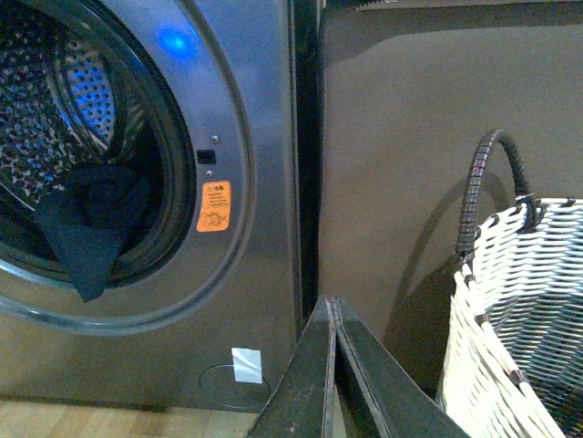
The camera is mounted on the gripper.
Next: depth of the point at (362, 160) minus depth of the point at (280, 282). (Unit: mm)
-60 millimetres
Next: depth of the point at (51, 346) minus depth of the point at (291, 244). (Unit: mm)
147 millimetres
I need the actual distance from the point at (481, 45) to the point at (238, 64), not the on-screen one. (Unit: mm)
208 millimetres
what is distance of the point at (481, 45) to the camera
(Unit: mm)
304 millimetres
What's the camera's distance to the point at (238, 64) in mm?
314 millimetres
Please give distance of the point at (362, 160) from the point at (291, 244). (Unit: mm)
118 millimetres
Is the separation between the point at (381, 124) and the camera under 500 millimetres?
yes
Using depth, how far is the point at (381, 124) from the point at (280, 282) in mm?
208 millimetres
